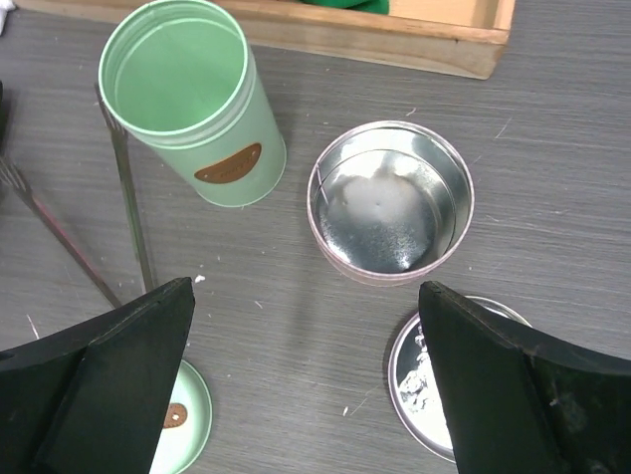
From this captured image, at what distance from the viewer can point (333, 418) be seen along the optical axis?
1.130 ft

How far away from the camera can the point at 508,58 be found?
0.410 meters

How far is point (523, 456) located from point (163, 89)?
351 mm

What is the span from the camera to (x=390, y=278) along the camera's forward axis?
31.3 cm

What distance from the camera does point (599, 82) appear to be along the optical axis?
1.299 ft

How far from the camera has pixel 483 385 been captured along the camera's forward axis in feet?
0.314

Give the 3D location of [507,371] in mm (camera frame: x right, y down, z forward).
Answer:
(41, 29, 84)

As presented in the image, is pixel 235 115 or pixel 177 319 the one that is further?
pixel 235 115

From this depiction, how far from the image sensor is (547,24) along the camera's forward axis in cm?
41.6

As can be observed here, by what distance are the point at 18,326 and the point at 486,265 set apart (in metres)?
0.466

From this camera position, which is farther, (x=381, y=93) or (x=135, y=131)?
(x=381, y=93)

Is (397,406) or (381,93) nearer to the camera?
(397,406)

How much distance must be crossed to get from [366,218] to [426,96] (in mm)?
147

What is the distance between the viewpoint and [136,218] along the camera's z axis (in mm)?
395

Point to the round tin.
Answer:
(387, 274)

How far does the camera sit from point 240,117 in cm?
26.8

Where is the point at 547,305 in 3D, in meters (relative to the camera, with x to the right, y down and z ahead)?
(0.210, 0.062, 0.352)

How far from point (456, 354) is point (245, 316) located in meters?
0.283
